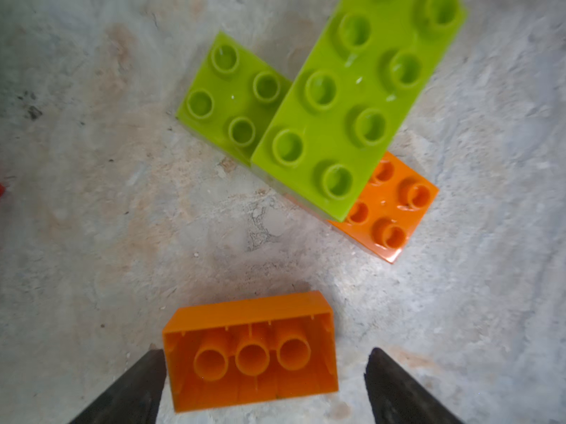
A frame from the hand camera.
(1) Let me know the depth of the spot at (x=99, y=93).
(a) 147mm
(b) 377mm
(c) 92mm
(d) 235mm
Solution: (c)
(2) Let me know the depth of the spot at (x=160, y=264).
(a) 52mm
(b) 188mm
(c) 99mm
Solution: (c)
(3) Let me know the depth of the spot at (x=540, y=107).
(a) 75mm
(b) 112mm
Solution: (b)
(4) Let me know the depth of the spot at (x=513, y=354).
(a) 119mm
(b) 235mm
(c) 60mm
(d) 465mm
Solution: (a)
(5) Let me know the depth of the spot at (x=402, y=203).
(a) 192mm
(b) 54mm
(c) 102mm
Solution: (c)
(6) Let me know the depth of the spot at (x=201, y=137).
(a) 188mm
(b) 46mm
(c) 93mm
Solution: (c)
